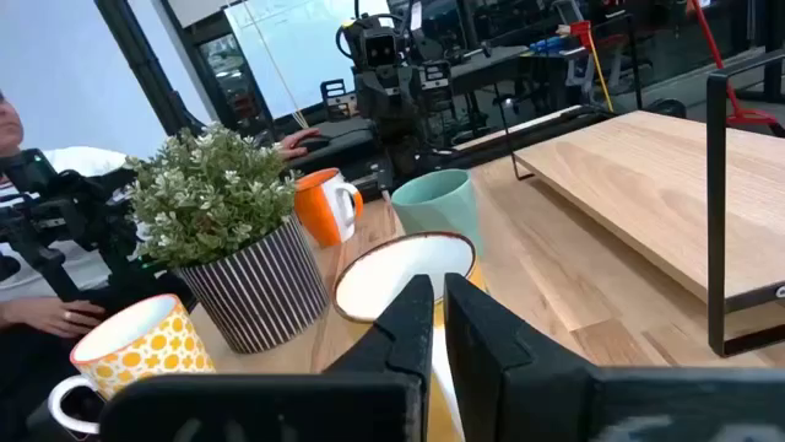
[INFO] gap fingertips the teal mug at [434, 203]: 28.2 cm
[INFO] shift to point the fingers at the handle at [66, 418]: 28.3 cm to the left; 20.6 cm down
[INFO] lateral correction for the yellow-patterned mug at [145, 344]: left
[INFO] forward distance from the fingertips along the tool axis to the yellow-patterned mug at [145, 344]: 15.8 cm
